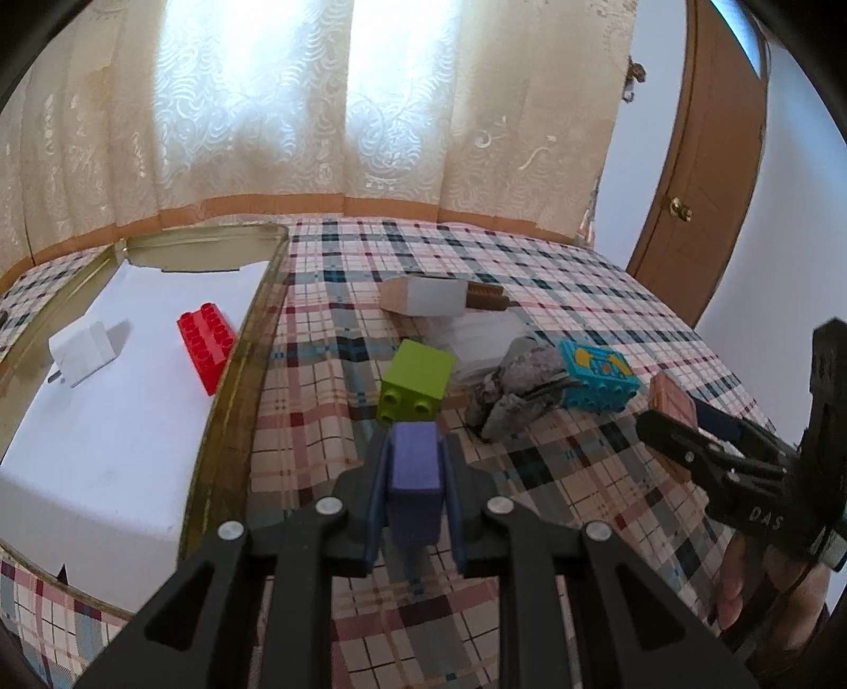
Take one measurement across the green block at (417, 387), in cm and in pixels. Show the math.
Real span ~ 3.1 cm
Endpoints: (383, 377), (443, 396)
Span in the image = sqrt((443 - 383)**2 + (396 - 377)**2) = 63 px
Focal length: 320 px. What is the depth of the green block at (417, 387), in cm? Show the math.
Depth = focal length * real span / span in the image = 320 * 3.1 / 63 = 15.7 cm
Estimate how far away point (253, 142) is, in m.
0.323
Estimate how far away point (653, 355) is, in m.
0.303
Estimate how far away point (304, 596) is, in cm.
4.7
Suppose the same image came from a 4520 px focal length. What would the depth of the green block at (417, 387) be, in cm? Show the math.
Depth = focal length * real span / span in the image = 4520 * 3.1 / 63 = 222.4 cm
